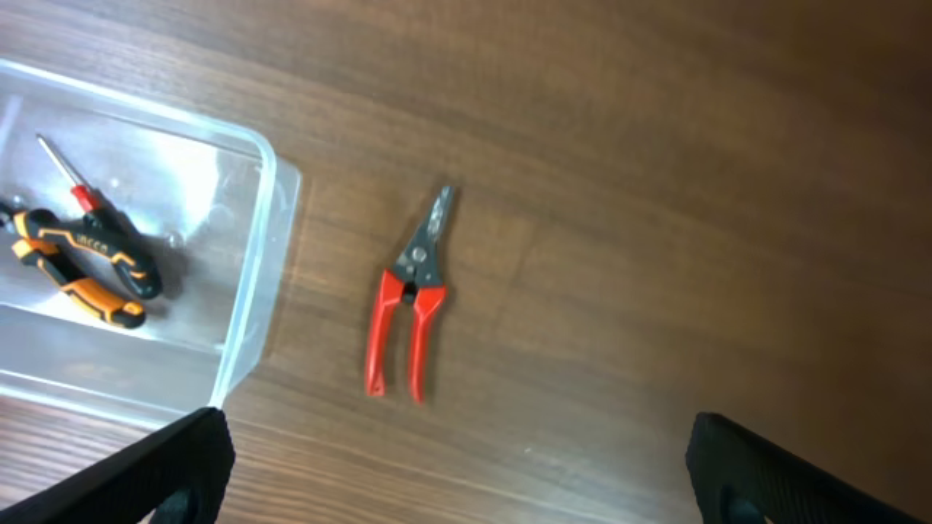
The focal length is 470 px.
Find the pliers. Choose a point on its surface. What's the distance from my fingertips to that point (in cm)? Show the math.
Where the fingertips would meet: at (460, 433), depth ~ 9.5 cm
Pliers: at (412, 284), depth ~ 36.3 cm
Forward = object depth - fingertip depth = 36.3 - 9.5 = 26.8 cm
Right of the fingertips ~ -3.7 cm
Down from the fingertips ~ -1.6 cm
Distance = sqrt(forward**2 + right**2 + down**2) = sqrt(26.8**2 + (-3.7)**2 + (-1.6)**2) = 27.1 cm
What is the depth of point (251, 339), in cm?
36.9
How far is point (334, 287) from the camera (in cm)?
36.9
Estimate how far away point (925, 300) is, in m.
0.39
